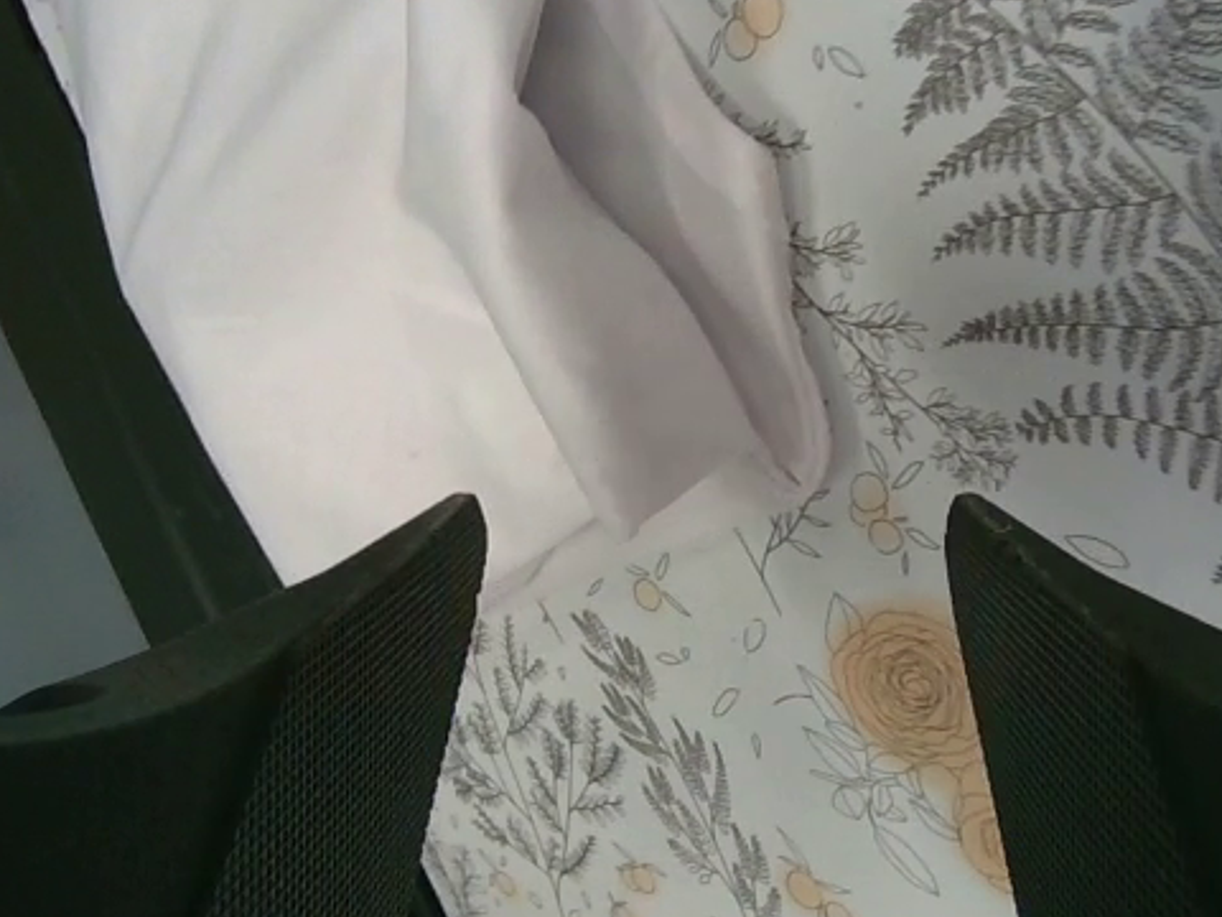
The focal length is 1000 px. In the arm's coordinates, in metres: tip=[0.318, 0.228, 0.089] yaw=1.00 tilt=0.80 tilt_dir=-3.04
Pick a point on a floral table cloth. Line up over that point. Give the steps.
Floral table cloth: pixel (1131, 72)
Where the gripper would land: (910, 398)
Gap right in the picture ≈ 0.038 m
Gap up in the picture ≈ 0.065 m
Picture right, in the arm's axes = (cos(yaw), sin(yaw)) = (cos(1.00), sin(1.00)) = (0.540, 0.841)
Picture up, in the arm's axes = (-sin(yaw), cos(yaw)) = (-0.841, 0.540)
Move = gap right × picture right + gap up × picture up = 0.038 × (0.540, 0.841) + 0.065 × (-0.841, 0.540) = (-0.034, 0.067) m
Goal = tip + move = (0.318, 0.228) + (-0.034, 0.067) = (0.284, 0.295) m
Distance to move = √((-0.034)² + 0.067²) = 0.075 m
Lined up to begin with (within 0.02 m)? 0.075 ≥ 0.02, so no
